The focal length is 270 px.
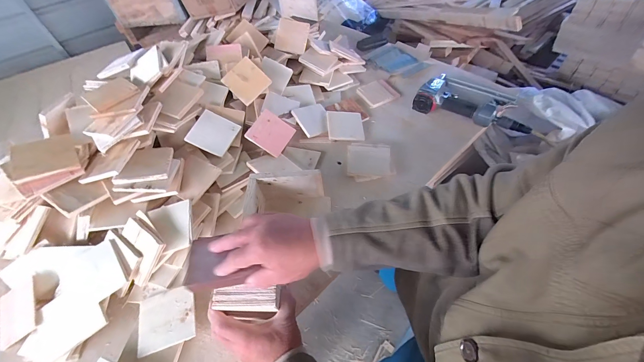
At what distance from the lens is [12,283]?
19.59 inches

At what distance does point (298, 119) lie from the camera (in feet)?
2.308

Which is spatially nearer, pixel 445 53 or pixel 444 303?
pixel 444 303

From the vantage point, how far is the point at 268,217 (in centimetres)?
38.6

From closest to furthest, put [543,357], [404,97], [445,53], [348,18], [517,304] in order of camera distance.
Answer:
1. [543,357]
2. [517,304]
3. [404,97]
4. [445,53]
5. [348,18]

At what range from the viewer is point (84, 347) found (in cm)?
46.2

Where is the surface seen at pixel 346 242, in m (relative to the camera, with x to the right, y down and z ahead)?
(0.031, 0.078, 0.344)

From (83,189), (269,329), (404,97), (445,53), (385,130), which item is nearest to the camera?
(269,329)

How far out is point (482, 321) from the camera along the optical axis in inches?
11.13

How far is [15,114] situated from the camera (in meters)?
1.694

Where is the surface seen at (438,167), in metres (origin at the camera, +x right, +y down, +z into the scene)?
(0.278, -0.033, 0.643)

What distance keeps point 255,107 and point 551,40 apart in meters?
2.280

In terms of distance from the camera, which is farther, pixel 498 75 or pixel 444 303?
pixel 498 75

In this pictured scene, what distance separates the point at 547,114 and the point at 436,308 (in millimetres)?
871

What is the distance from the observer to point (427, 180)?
62.5cm

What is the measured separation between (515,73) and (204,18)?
1.691m

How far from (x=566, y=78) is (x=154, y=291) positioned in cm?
215.0

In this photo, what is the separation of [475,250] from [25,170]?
0.755m

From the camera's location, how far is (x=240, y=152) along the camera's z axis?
0.678m

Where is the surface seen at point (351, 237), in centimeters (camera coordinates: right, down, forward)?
(3.8, 7.2, 34.5)

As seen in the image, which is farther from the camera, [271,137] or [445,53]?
[445,53]

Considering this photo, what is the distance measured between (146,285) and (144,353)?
0.382 ft

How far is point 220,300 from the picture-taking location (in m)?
0.394
